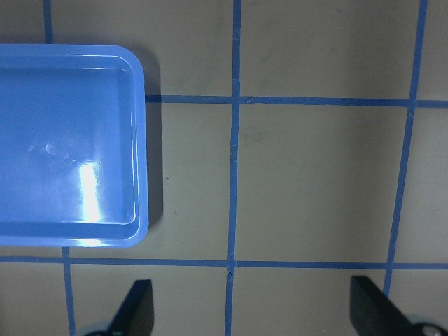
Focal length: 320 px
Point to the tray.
(62, 140)
